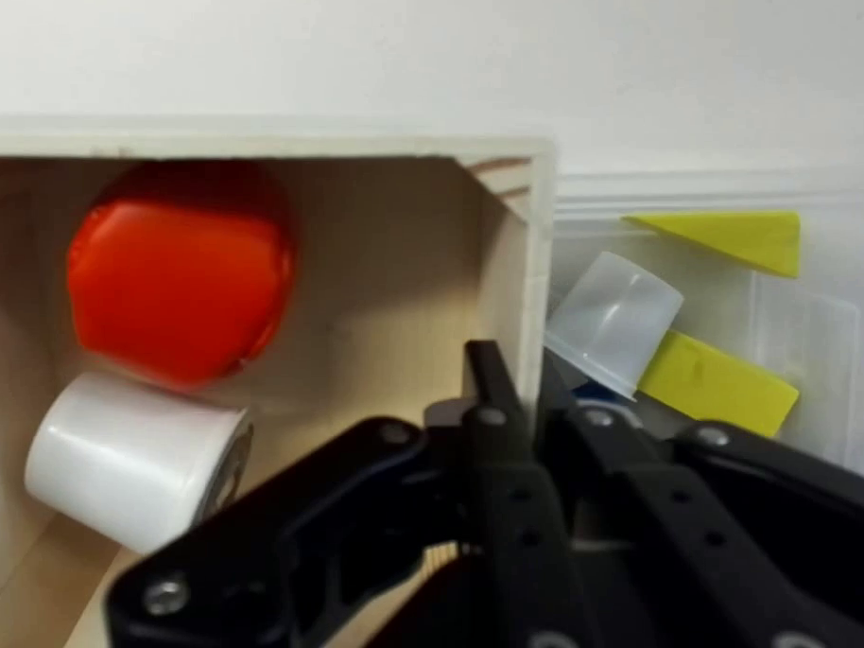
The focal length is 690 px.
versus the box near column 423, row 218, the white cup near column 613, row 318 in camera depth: farther
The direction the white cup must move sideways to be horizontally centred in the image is left.
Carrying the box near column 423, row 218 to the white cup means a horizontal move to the right in the frame.
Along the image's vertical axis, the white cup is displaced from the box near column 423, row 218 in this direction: down.
